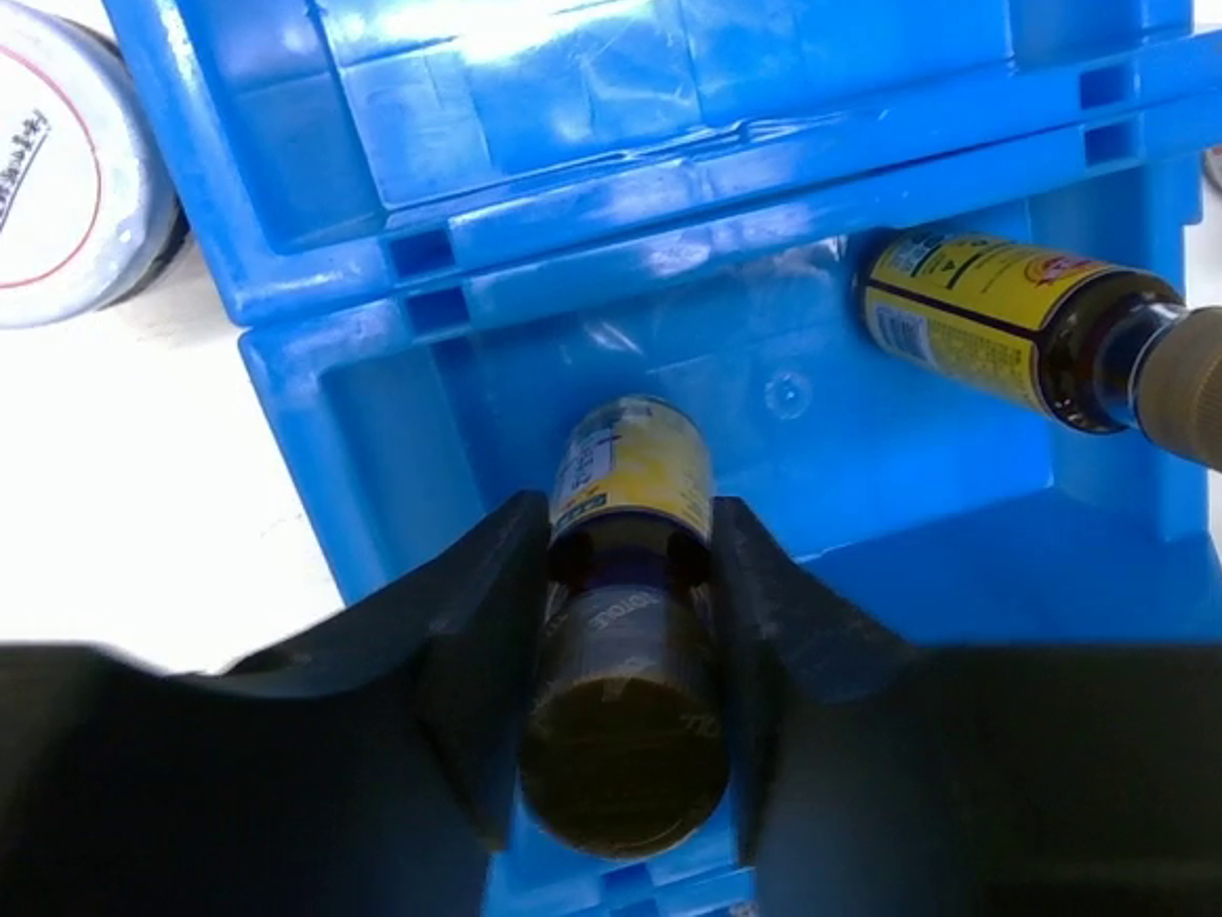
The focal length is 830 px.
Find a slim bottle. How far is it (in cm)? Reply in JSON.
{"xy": [1090, 343], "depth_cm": 16.8}
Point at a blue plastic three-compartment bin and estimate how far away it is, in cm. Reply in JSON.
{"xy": [516, 165], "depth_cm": 24.8}
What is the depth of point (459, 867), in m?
0.087
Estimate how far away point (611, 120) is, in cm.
24.8
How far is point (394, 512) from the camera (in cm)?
17.8
